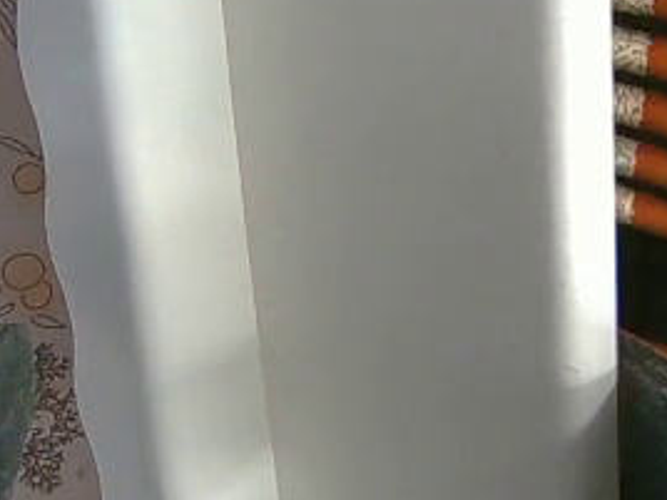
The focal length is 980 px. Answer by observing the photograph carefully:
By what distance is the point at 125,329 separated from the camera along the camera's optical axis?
0.127 meters

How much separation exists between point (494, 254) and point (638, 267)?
0.418 ft

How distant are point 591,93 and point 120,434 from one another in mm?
77

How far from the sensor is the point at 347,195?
12.5 cm

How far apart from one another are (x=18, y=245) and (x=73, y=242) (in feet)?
0.409

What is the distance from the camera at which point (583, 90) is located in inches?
4.33

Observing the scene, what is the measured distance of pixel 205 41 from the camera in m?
0.125

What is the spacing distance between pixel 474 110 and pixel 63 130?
52 millimetres

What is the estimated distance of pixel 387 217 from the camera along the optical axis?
12.3 centimetres

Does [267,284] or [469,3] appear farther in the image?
[267,284]

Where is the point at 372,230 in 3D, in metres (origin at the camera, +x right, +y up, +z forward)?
(0.005, 0.003, 0.125)

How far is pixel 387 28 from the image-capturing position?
0.380 feet

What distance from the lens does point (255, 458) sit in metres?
0.142

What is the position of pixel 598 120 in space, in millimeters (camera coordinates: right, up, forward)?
(30, 15, 112)

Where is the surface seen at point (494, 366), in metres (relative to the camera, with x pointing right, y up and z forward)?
(0.020, -0.014, 0.121)

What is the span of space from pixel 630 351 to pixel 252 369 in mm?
52

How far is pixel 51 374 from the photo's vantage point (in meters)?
0.258

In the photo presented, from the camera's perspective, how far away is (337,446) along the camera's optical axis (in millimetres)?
137

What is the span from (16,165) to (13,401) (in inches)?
4.49
